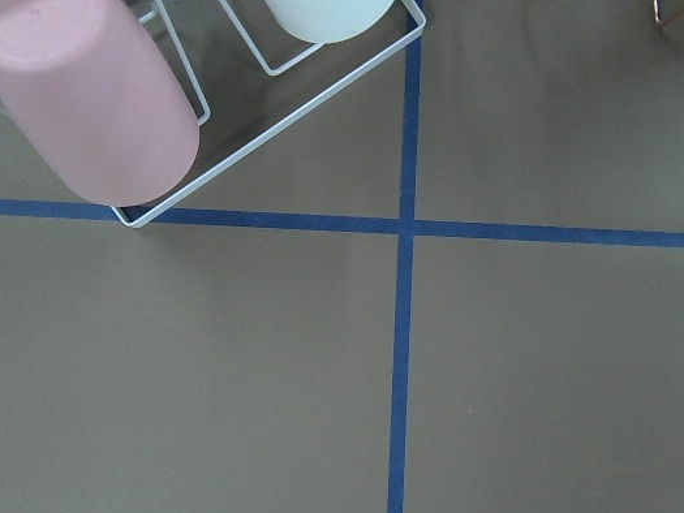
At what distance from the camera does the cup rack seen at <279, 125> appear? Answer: From the viewpoint of this photo, the cup rack seen at <279, 125> is 37.7cm away.
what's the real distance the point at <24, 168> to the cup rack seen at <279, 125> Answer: In the real scene, the point at <24, 168> and the cup rack seen at <279, 125> are separated by 16.0cm, point to point.
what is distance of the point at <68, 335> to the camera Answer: From the viewpoint of this photo, the point at <68, 335> is 37.3cm away.
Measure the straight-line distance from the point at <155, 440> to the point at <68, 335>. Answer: The estimated distance from the point at <68, 335> to the point at <155, 440> is 8.4cm.
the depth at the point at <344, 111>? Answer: The range from the camera to the point at <344, 111> is 38.8cm.
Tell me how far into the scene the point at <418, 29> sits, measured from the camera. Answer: From the viewpoint of this photo, the point at <418, 29> is 38.1cm away.
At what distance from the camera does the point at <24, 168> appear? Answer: From where the picture was taken, the point at <24, 168> is about 38.0cm away.
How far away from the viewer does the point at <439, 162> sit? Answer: The picture puts the point at <439, 162> at a depth of 38.7cm.
